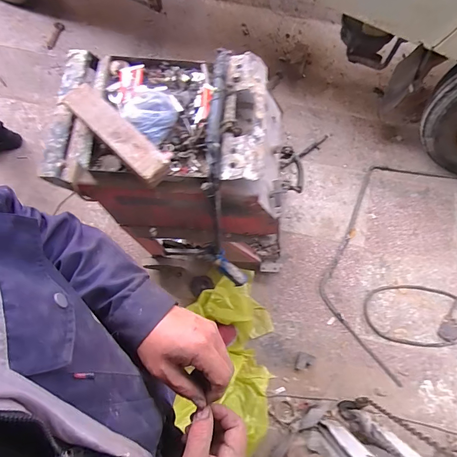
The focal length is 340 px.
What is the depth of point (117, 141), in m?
0.69
